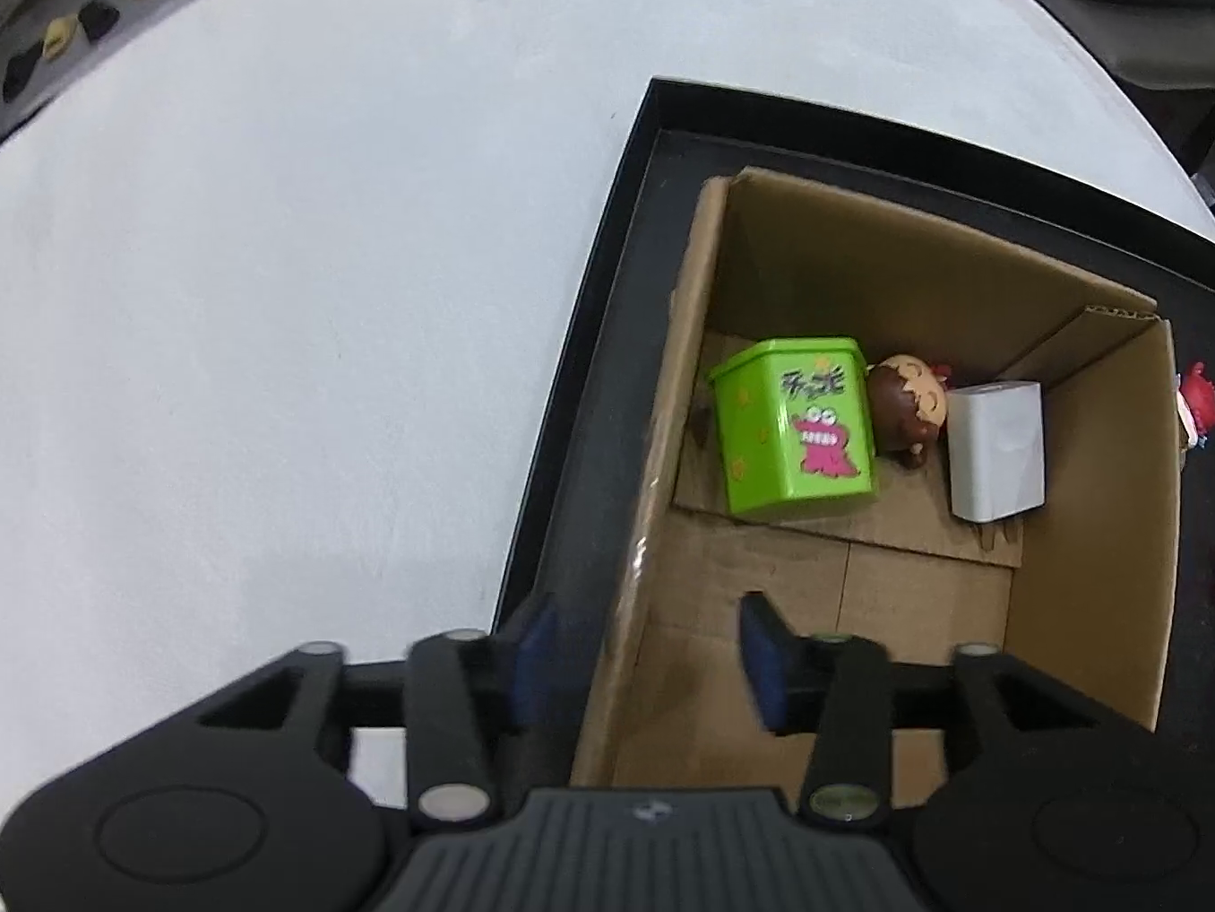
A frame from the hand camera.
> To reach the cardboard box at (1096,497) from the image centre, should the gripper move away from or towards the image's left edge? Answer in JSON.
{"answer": "away from"}
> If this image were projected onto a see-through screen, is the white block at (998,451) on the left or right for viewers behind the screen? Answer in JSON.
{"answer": "left"}
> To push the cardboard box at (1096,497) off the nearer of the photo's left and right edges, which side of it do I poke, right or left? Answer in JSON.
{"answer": "left"}
